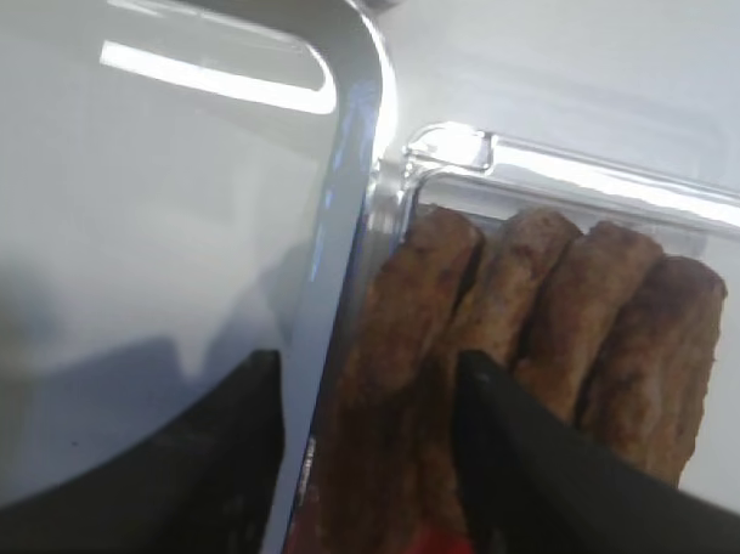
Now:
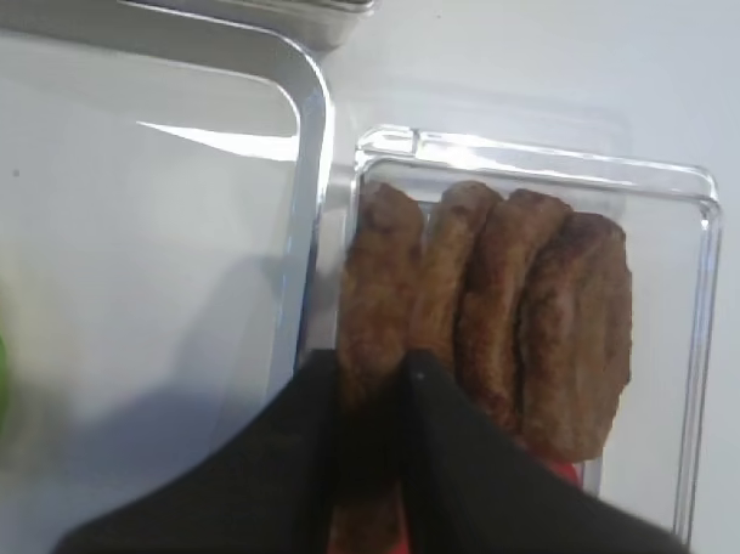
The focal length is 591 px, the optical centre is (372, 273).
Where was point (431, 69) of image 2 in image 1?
[504, 48]
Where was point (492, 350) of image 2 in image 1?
hidden
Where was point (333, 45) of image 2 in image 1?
[391, 3]
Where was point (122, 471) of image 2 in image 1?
hidden
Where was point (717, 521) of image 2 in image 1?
out of view
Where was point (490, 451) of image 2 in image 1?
on the gripper
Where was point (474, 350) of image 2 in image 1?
hidden
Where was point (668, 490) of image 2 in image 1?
out of view
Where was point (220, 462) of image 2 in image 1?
on the gripper
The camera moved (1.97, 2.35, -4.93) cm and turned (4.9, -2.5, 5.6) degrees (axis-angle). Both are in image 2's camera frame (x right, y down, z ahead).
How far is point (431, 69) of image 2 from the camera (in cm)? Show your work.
In image 1: (504, 48)
Lens distortion: small
With the camera's turn undone = (504, 48) rotated by (-4.9, 2.5, -5.6) degrees = (507, 90)
Shift in x = 507 - 431 = 76 px
Pixels from centre = 507 - 372 = 135 px
Depth = (focal length * move right - pixels from centre * move ahead) / shift = (591 * 1.97 - 135 * (-4.93)) / 76 = (1164.27 - (-665.55)) / 76 = 1829.82 / 76 = 24.1 cm
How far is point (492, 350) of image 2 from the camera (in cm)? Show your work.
In image 1: hidden, so can't triangulate
Estimated depth ~ 18.5 cm
